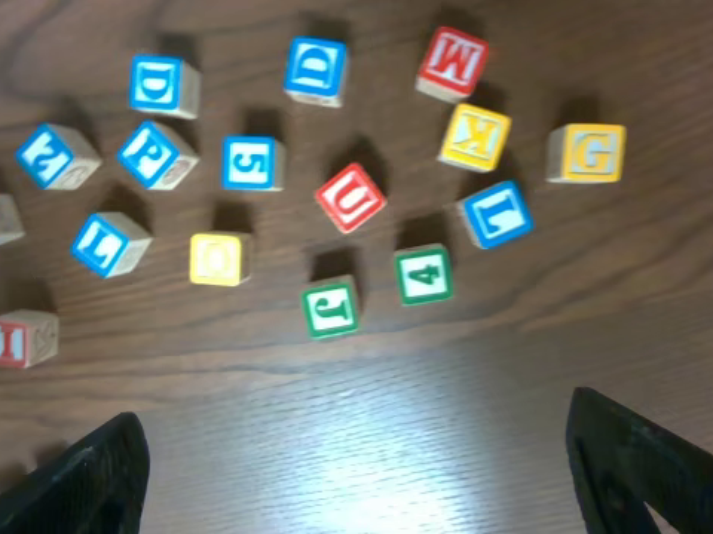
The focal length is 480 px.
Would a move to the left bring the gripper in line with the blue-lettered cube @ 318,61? Yes.
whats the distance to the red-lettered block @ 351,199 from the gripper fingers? ~7.8 inches.
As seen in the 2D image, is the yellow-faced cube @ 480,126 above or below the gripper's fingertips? Above.
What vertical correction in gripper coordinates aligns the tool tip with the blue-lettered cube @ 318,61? Up: 2.5 inches.
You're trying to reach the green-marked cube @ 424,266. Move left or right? Right.
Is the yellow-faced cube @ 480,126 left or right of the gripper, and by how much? Right: 3.0 inches.
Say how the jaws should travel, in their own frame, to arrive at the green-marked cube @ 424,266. Right: 1.8 inches / down: 1.8 inches / forward: 7.1 inches.
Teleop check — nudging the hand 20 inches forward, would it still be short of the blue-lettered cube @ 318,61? No.
